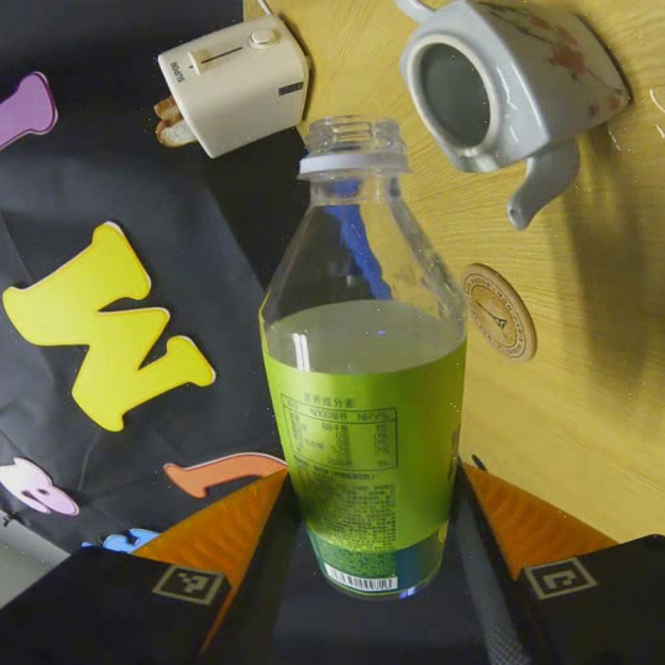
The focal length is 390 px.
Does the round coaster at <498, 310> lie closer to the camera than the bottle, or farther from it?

Farther.

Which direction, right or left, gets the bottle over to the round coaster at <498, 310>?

Right.

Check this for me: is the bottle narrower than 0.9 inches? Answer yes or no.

No.

